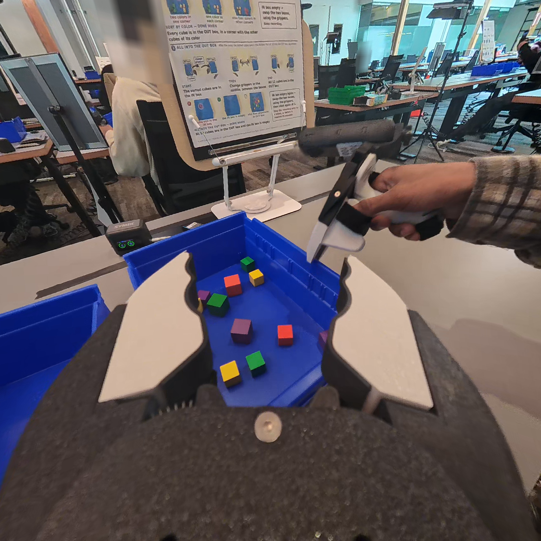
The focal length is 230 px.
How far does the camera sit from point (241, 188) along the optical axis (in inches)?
56.80

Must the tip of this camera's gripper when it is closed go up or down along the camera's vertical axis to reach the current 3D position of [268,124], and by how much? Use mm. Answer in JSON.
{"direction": "up", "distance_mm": 312}

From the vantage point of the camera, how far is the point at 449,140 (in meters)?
3.21

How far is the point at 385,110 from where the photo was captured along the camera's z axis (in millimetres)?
2295

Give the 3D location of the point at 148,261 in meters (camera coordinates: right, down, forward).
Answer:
(-0.194, -0.015, 0.359)

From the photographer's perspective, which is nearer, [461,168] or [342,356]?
[342,356]

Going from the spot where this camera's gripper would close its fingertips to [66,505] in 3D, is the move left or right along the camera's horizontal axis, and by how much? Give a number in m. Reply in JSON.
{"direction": "left", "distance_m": 0.034}

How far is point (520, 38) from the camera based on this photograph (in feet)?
13.34

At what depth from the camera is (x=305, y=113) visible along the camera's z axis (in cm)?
54.0

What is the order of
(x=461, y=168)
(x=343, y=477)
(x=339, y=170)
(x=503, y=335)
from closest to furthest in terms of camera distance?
(x=343, y=477) < (x=461, y=168) < (x=503, y=335) < (x=339, y=170)

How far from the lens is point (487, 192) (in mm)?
198

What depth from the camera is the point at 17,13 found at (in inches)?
147.71

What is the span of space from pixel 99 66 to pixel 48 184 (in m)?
2.40

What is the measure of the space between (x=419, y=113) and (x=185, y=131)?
18.583 feet

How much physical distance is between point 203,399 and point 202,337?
0.02 metres

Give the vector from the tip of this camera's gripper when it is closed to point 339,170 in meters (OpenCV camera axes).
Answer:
(0.252, -0.356, 0.687)

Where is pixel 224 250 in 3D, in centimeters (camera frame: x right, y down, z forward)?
(-8.8, -3.9, 43.4)

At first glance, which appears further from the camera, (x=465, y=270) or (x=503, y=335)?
(x=465, y=270)

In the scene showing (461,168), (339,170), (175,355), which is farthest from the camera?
(339,170)

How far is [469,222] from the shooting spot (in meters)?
0.21

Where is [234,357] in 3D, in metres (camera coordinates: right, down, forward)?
(-0.050, 0.121, 0.316)

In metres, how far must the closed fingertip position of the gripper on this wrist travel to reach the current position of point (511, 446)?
0.32

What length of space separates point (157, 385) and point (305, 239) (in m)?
0.49

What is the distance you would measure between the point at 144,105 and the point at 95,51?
19.707ft

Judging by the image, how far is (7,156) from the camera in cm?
113.2

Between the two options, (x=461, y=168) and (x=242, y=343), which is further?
(x=242, y=343)

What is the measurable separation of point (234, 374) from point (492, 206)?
12.25 inches
